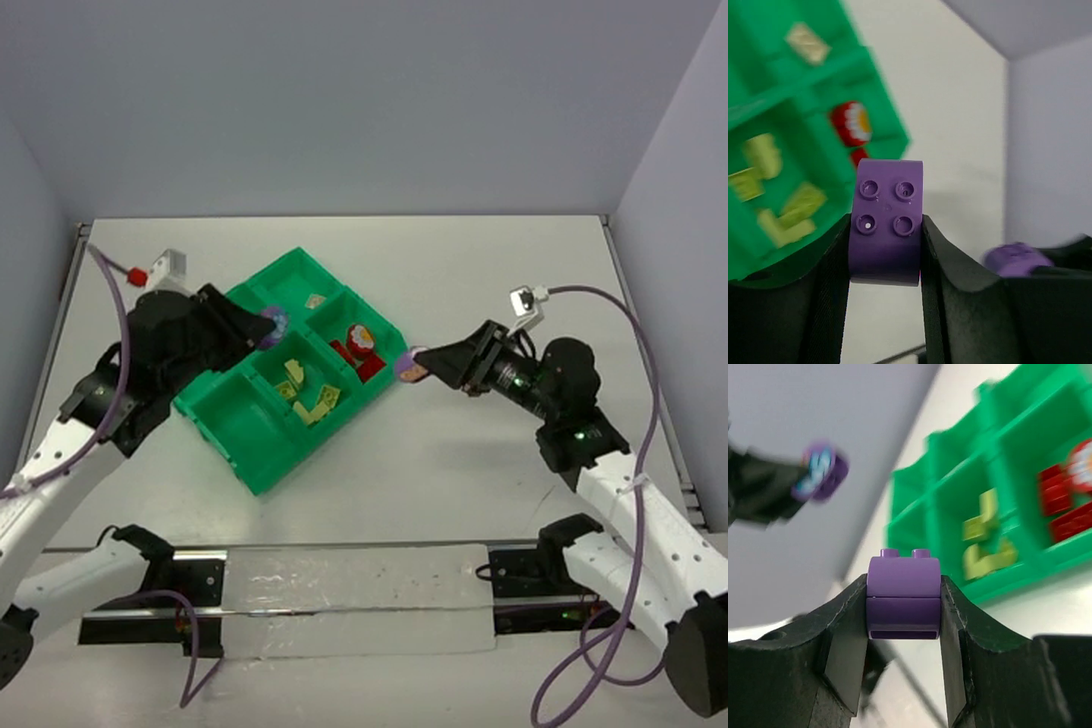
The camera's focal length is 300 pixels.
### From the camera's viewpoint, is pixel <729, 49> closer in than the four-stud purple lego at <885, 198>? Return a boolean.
False

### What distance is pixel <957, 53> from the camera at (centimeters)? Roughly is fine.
65

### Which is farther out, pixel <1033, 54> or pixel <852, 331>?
pixel <1033, 54>

